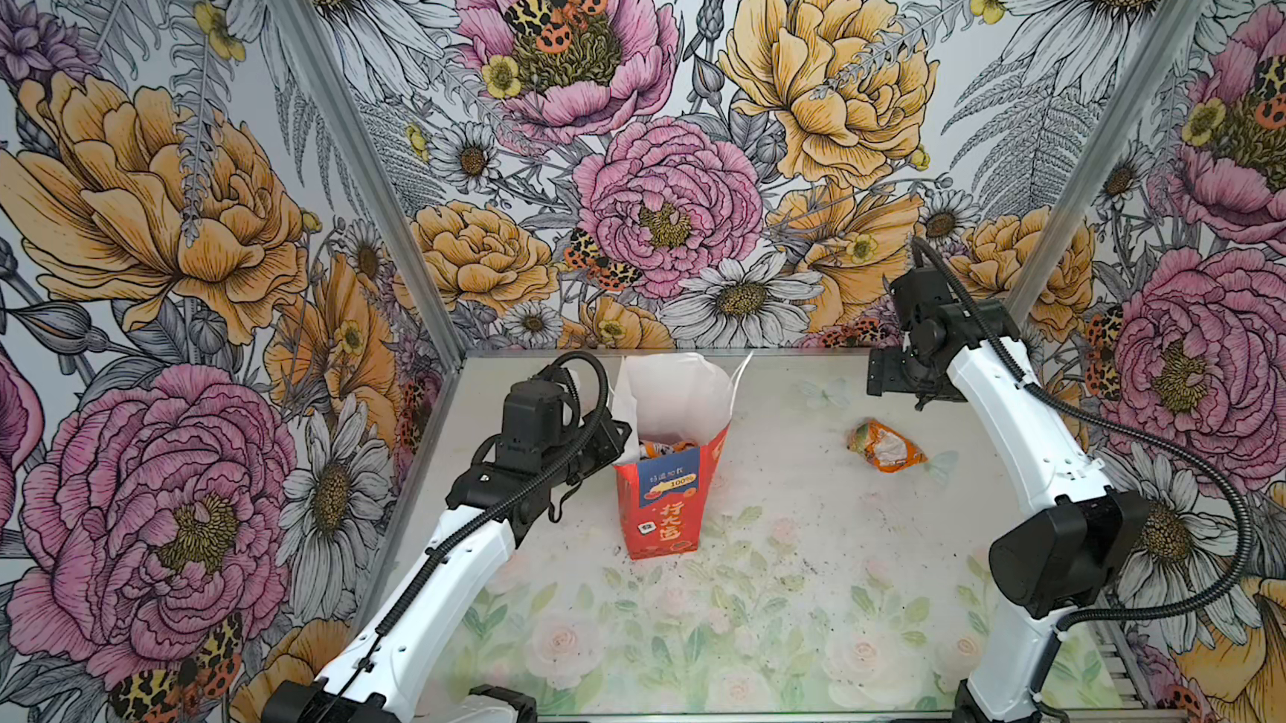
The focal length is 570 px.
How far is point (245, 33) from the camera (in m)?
0.702
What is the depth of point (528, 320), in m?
1.220
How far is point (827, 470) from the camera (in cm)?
104.7
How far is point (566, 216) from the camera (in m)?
1.025
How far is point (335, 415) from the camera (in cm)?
87.4
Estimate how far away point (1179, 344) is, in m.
0.797
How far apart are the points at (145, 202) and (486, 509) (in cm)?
47.6
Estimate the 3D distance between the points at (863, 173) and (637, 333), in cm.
55.5
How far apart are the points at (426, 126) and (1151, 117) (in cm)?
111.1
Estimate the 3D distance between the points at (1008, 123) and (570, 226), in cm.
75.9
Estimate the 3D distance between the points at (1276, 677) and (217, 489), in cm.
126.4
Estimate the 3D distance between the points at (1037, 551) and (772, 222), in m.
0.737
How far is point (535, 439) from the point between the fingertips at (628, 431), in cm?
21.7
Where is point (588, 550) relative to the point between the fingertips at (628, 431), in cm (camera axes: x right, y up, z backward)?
-8.5, -20.7, -14.7
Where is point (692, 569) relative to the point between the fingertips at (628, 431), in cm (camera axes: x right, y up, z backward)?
8.9, -23.2, -12.4
